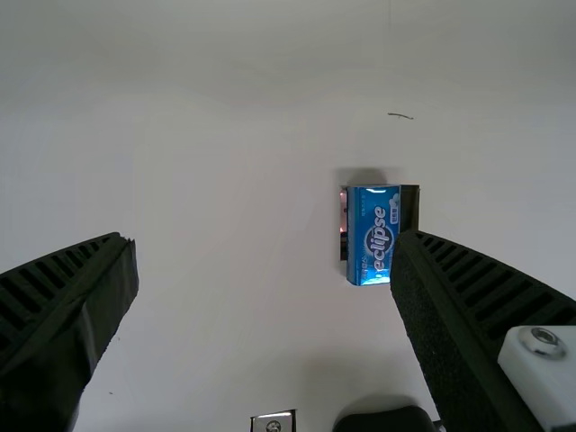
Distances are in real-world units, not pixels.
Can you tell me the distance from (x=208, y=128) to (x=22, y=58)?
121 millimetres

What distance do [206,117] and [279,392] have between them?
0.23 meters

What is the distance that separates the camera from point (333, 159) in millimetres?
277

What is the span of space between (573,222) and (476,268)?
345 mm

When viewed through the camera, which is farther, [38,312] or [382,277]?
[382,277]

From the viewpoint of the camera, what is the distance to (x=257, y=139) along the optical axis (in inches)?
10.28

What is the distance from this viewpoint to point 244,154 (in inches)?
10.24

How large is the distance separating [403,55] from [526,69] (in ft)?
0.40

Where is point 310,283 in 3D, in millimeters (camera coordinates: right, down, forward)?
(19, 59, 285)

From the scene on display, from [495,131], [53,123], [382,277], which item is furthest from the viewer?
[495,131]

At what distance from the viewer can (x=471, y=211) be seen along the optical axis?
31.3 centimetres

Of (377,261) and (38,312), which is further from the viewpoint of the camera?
(377,261)

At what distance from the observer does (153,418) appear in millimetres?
266

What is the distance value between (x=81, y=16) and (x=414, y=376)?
385mm

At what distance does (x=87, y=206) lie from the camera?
239mm

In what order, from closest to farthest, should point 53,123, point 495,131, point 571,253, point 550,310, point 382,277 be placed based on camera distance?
point 550,310 < point 53,123 < point 382,277 < point 495,131 < point 571,253

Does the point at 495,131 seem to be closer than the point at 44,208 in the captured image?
No

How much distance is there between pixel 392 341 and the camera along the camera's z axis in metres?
0.31

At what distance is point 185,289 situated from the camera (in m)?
0.26

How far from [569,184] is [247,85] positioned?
1.048 feet

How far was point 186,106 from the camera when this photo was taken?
0.25m

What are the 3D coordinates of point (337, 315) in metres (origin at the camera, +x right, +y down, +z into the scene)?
(0.041, 0.088, 0.293)

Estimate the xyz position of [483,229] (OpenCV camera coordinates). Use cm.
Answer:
(17.9, 1.7, 31.9)
